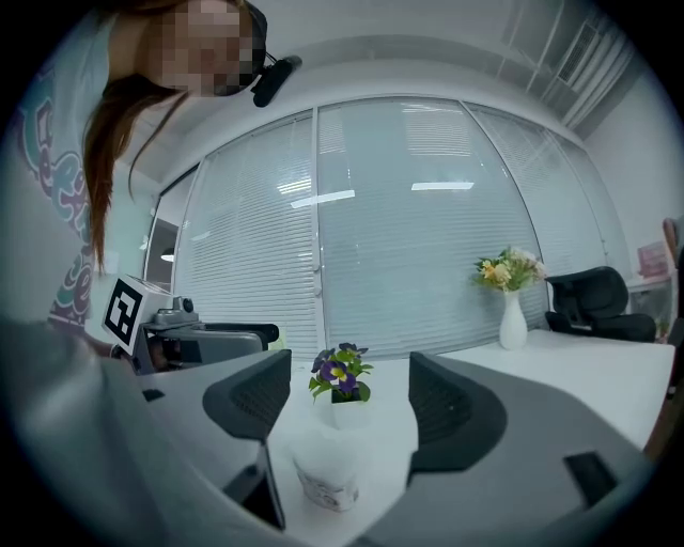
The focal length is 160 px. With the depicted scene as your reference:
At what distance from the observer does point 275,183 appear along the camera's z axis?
2.565ft

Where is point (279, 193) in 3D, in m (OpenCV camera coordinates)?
(-0.350, -0.432, 0.761)

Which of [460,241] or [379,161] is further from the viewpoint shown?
[379,161]

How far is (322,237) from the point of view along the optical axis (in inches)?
26.47

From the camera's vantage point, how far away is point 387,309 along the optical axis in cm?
59.5

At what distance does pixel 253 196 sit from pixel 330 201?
48.2 cm

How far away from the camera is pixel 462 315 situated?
0.546 metres

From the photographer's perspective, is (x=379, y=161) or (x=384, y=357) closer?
(x=384, y=357)

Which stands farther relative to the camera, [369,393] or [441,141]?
[441,141]

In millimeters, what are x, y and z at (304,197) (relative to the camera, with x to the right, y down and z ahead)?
(-204, -384, 727)

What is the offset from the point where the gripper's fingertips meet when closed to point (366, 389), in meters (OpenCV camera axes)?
(0.040, 0.134, 0.127)

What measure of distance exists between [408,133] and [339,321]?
3.472 ft

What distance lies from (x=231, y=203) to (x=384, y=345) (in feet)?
3.717

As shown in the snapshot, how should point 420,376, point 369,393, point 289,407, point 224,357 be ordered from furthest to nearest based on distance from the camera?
point 289,407
point 369,393
point 224,357
point 420,376

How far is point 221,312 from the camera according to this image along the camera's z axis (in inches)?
27.87

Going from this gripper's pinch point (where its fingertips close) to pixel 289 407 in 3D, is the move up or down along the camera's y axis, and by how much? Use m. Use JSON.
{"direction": "down", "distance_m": 0.242}

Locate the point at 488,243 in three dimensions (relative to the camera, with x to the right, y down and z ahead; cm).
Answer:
(62.0, -14.3, 56.0)

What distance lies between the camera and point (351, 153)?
727 mm

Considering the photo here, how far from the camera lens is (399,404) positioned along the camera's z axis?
28.3 cm

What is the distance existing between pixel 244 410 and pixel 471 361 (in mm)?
595

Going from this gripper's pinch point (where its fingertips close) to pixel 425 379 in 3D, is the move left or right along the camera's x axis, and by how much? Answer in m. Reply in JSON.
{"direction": "right", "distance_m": 0.046}

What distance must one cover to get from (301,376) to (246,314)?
42.3 cm

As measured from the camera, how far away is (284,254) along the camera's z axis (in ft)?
2.270

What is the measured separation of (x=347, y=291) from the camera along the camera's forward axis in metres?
0.625

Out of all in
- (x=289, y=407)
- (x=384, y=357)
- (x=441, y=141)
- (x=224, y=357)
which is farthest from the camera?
(x=441, y=141)

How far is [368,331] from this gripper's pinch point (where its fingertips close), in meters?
0.520

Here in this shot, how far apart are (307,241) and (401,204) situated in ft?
1.442
